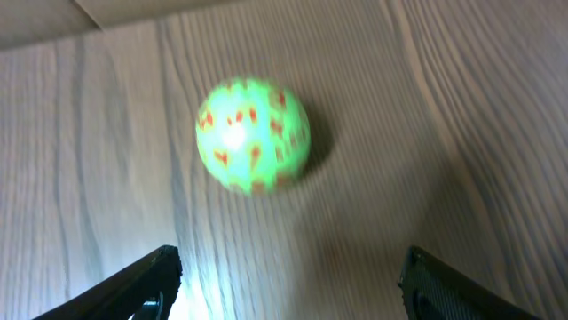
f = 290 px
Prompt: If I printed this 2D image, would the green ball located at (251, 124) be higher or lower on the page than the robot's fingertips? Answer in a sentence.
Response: In the 2D image, the green ball located at (251, 124) appears higher than the robot's fingertips.

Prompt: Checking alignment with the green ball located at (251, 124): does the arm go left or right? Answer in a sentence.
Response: The green ball located at (251, 124) lies to the gripper's left.

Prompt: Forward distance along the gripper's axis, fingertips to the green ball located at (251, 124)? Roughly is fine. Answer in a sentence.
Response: Along the gripper's pointing direction, the green ball located at (251, 124) lies ahead of the fingertips by 7 centimeters.

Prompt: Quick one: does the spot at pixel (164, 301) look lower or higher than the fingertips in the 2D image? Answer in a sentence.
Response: The spot at pixel (164, 301) is lower in the 2D image.

